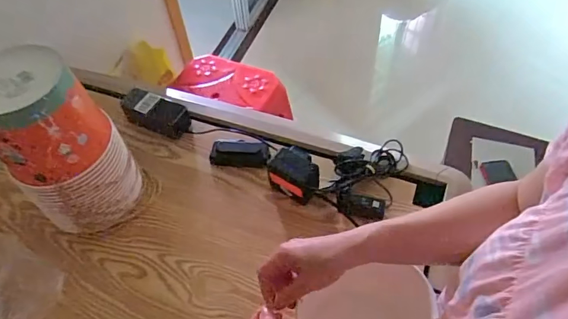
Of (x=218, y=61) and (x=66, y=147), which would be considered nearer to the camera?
(x=66, y=147)

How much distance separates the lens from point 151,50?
120.6 centimetres

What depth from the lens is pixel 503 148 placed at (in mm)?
1179

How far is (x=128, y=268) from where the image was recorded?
66.8 cm

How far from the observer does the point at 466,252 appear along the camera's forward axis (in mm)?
459

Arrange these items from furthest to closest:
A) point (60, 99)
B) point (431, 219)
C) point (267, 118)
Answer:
point (267, 118) → point (60, 99) → point (431, 219)

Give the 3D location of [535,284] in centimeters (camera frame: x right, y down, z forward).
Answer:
(17.5, 8.7, 30.3)

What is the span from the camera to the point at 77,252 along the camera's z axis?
0.677 meters

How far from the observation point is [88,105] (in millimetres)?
600

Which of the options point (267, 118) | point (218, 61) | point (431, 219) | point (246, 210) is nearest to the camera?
point (431, 219)

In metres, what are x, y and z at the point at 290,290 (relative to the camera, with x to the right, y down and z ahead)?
(0.008, 0.147, 0.489)

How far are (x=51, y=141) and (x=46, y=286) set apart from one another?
8.91 inches

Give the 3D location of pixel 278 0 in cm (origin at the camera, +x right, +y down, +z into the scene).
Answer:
(-2.8, -79.6, 218.3)

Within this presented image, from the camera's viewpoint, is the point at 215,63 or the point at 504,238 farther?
the point at 215,63

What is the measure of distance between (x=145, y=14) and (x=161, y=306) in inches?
38.09

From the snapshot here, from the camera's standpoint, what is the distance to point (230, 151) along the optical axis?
766 millimetres

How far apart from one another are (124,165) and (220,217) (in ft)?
0.571

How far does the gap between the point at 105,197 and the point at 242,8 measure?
157.5 cm

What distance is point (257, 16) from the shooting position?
6.869ft

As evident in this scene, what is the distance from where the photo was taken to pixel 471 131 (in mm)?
1193

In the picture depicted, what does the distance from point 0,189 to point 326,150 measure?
1.921 ft

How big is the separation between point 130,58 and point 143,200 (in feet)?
1.990

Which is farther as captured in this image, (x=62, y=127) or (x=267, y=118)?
(x=267, y=118)
